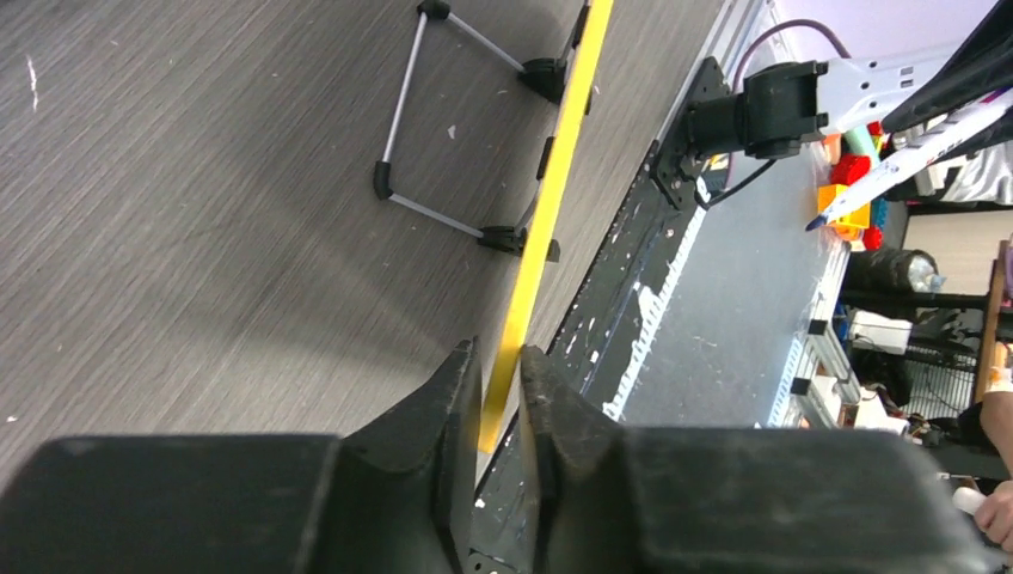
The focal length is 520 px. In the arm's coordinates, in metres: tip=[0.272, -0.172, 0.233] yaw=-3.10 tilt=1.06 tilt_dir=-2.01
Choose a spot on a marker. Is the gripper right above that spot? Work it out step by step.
Marker: pixel (980, 114)
Where the gripper would land: (278, 321)
Offset right in the image ~ 0.152 m
Offset up in the image ~ 0.080 m
Image right, in the arm's axes = (cos(yaw), sin(yaw)) = (cos(-3.10), sin(-3.10)) = (-0.999, -0.042)
Image up, in the arm's axes = (-sin(yaw), cos(yaw)) = (0.042, -0.999)
Move = offset right * image right + offset up * image up = 0.152 * (-0.999, -0.042) + 0.080 * (0.042, -0.999) = (-0.148, -0.086) m
New position = tip + move = (0.272, -0.172) + (-0.148, -0.086) = (0.124, -0.258) m
Length of the move = sqrt((-0.148)**2 + (-0.086)**2) = 0.171 m
Lined up (within 0.02 m)? 0.171 >= 0.02, so no
